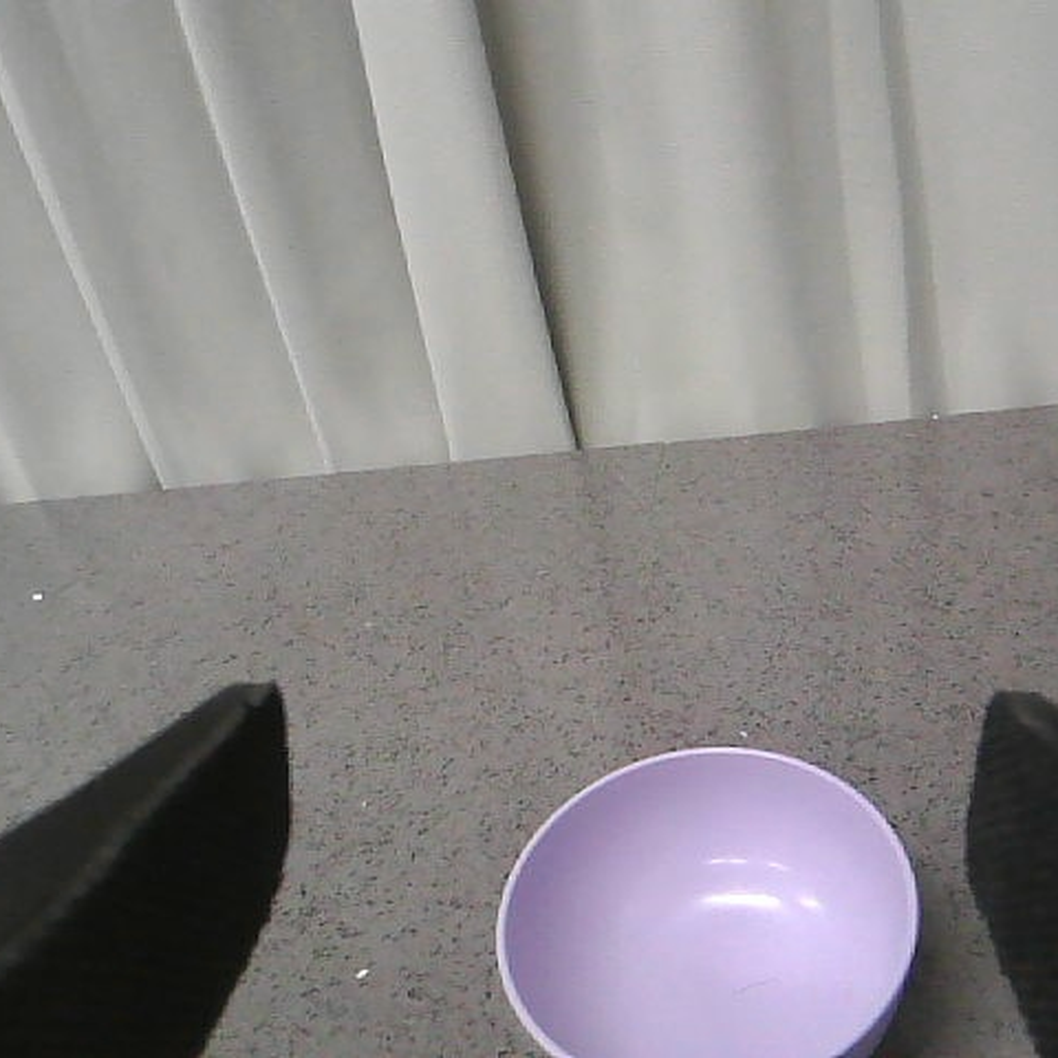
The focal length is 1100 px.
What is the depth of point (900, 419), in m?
0.747
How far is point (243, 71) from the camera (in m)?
0.679
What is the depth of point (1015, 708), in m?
0.113
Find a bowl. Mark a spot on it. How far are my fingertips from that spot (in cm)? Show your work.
Where the fingertips would meet: pixel (640, 773), depth: about 12.0 cm
Bowl: pixel (713, 904), depth: about 39.5 cm
Ahead = object depth - fingertip depth = 39.5 - 12.0 = 27.5 cm
Right of the fingertips: about 2.6 cm
Down from the fingertips: about 11.5 cm
Straight-line distance = sqrt(ahead^2 + right^2 + down^2) = sqrt(27.5^2 + 2.6^2 + 11.5^2) = 29.9 cm
